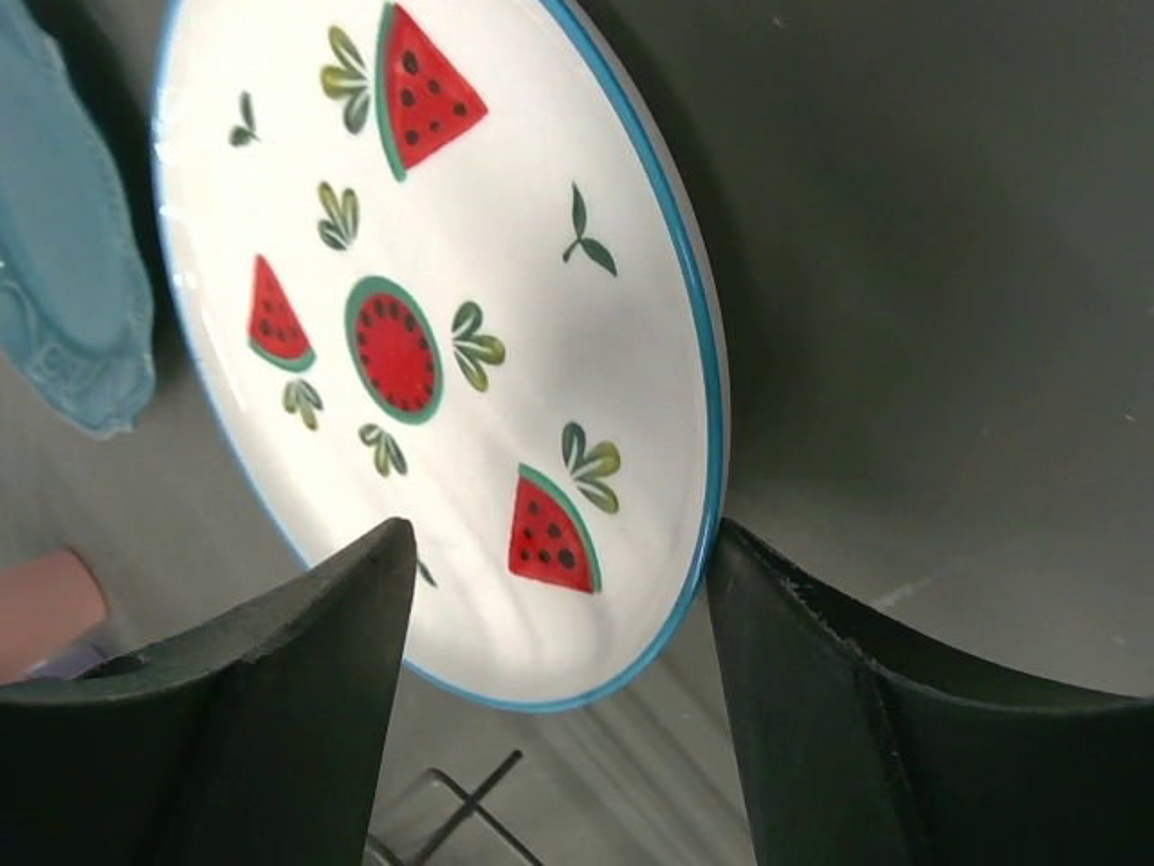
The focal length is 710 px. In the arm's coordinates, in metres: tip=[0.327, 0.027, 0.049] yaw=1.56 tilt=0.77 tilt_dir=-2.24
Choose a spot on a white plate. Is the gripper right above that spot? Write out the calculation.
White plate: pixel (433, 343)
Where the gripper would land: (617, 495)
Offset right in the image ≈ -0.060 m
Offset up in the image ≈ 0.024 m
Image right, in the arm's axes = (cos(yaw), sin(yaw)) = (cos(1.56), sin(1.56)) = (0.011, 1.000)
Image up, in the arm's axes = (-sin(yaw), cos(yaw)) = (-1.000, 0.011)
Move = offset right × image right + offset up × image up = -0.060 × (0.011, 1.000) + 0.024 × (-1.000, 0.011) = (-0.025, -0.060) m
New position = tip + move = (0.327, 0.027) + (-0.025, -0.060) = (0.302, -0.033) m
Distance to move = √((-0.025)² + (-0.060)²) = 0.065 m
Lined up (within 0.02 m)? 0.065 ≥ 0.02, so no
